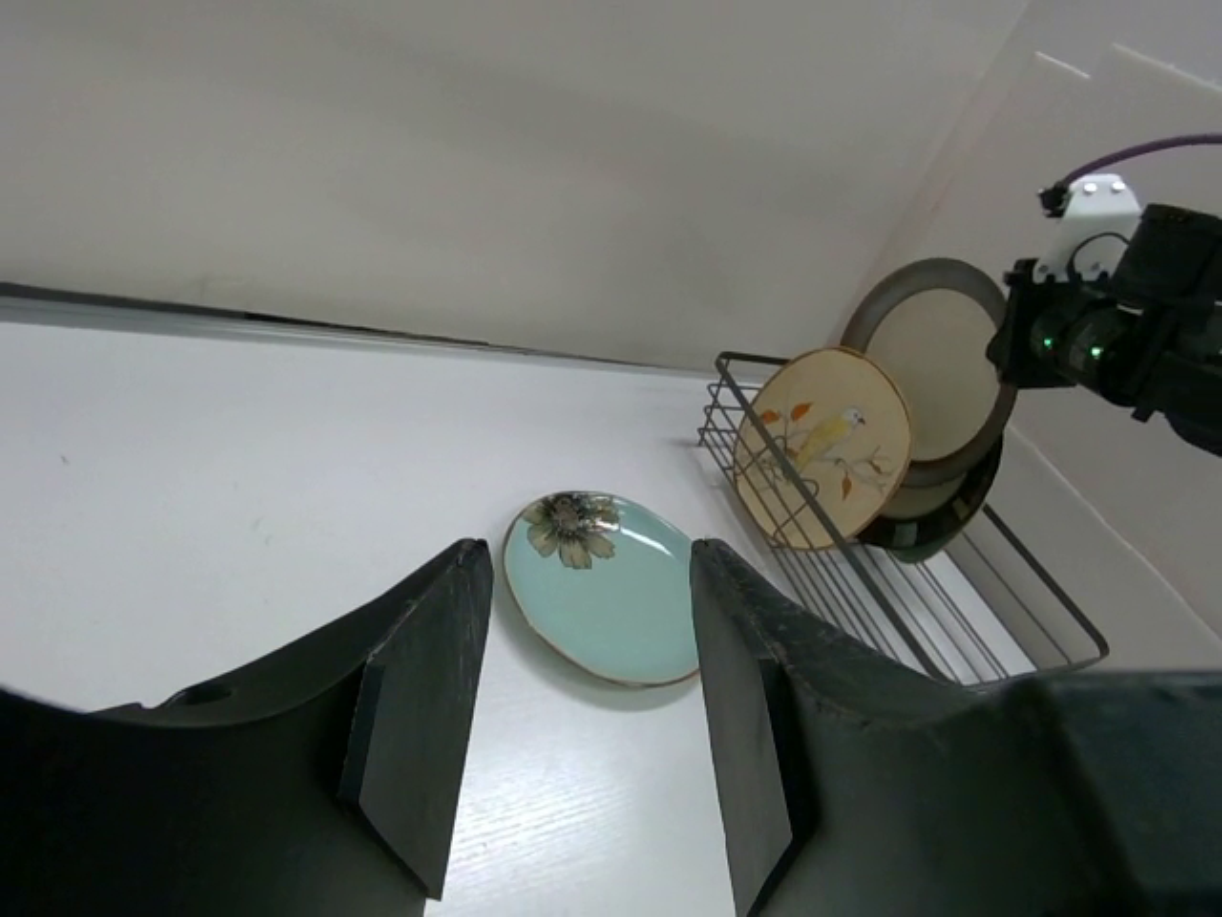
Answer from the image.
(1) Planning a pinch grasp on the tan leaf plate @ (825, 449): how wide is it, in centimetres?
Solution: The physical width of the tan leaf plate @ (825, 449) comes out to 18.3cm.
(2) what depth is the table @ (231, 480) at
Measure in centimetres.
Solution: From the lens, the table @ (231, 480) is about 54.9cm away.
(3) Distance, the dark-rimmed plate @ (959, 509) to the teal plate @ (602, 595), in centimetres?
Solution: Taking depth into account, the dark-rimmed plate @ (959, 509) and the teal plate @ (602, 595) are 35.9cm apart.
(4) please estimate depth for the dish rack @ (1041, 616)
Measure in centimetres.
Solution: The range from the camera to the dish rack @ (1041, 616) is 84.2cm.
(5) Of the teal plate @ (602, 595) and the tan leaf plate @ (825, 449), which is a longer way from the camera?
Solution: Between the teal plate @ (602, 595) and the tan leaf plate @ (825, 449), the one lying at greater depth is the tan leaf plate.
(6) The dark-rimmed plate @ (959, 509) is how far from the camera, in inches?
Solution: The camera sees the dark-rimmed plate @ (959, 509) at a depth of 28.0in.
